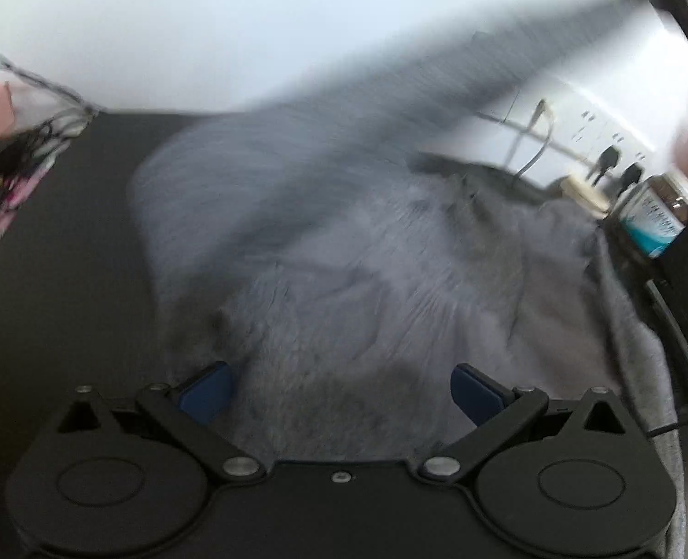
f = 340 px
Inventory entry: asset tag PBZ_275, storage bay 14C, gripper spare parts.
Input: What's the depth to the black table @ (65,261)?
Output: ~158 mm
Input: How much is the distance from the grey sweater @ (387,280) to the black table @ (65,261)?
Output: ~206 mm
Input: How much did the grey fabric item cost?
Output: The photo can't tell us its price.
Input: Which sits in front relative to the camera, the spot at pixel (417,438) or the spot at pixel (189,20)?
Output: the spot at pixel (417,438)
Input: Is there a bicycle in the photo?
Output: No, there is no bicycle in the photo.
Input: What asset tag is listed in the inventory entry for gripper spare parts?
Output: The asset tag listed is PBZ_275.
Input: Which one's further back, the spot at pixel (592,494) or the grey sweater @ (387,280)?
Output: the grey sweater @ (387,280)
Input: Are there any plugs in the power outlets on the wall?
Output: Yes, there are plugs in the wall outlets.
